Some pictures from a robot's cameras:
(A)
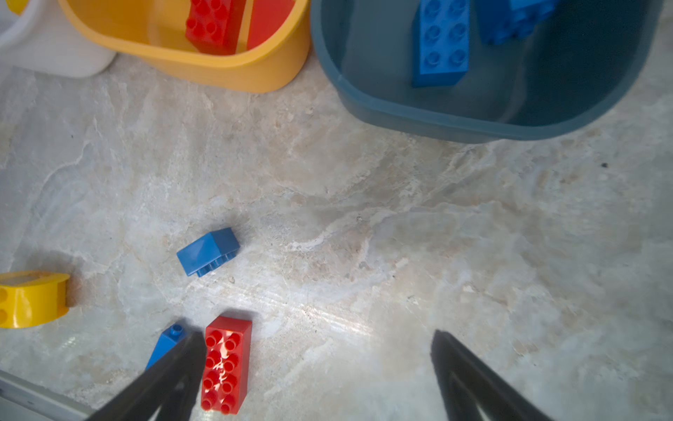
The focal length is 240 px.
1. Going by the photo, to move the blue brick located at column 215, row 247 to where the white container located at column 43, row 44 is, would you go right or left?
Left.
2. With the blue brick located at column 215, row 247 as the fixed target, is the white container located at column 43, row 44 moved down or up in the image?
Down.
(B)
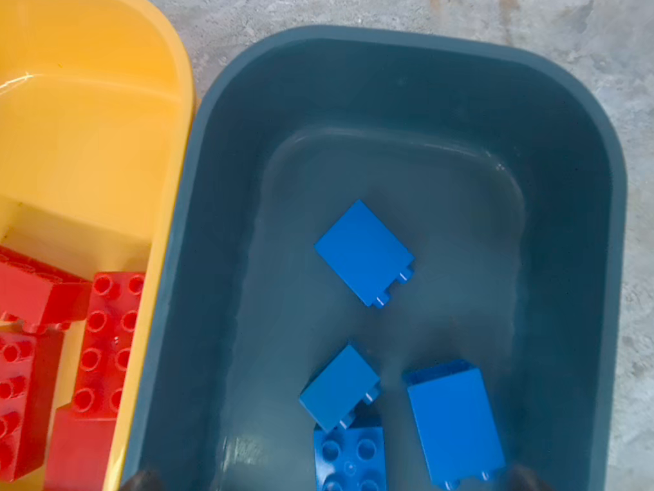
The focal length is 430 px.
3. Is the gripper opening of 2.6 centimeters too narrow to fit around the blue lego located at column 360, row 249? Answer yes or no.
Yes.
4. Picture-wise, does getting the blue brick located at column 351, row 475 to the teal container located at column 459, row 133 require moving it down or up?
Up.
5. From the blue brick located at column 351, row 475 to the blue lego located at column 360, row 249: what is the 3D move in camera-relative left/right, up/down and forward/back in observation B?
0.5 centimeters right; 9.4 centimeters up; 1.4 centimeters forward.
